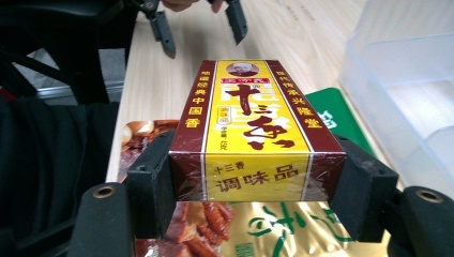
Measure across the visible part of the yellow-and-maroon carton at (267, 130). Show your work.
True span ~ 5.8 cm
Edges: (177, 130), (328, 130)
Span in the image = 328 - 177 = 151 px
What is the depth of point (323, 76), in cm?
28.8
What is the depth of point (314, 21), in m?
0.368
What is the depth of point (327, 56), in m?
0.313
